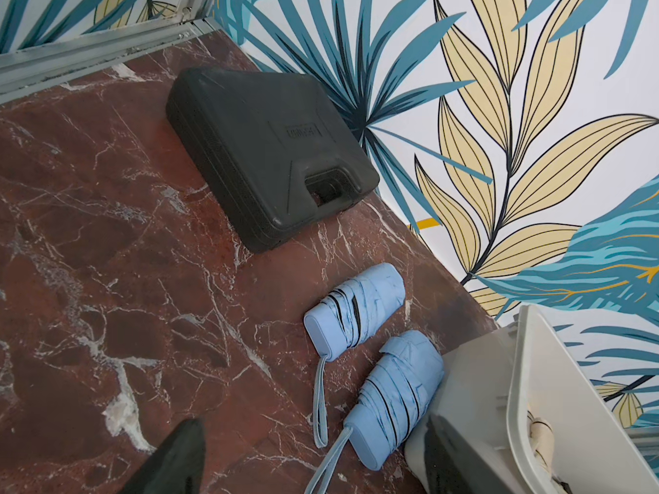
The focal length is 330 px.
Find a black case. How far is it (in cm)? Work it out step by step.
Position in the image: (275, 151)
Endpoints: (226, 70), (317, 219)
Span in pixels = √((317 − 226)² + (219 − 70)²) = 175 px
Actual span ≈ 18.5 cm
Depth = focal length × actual span ÷ span in pixels = 330 × 18.5 ÷ 175 = 34.9 cm
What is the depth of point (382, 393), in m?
0.347
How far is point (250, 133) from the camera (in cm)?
34.4
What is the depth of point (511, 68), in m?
0.450
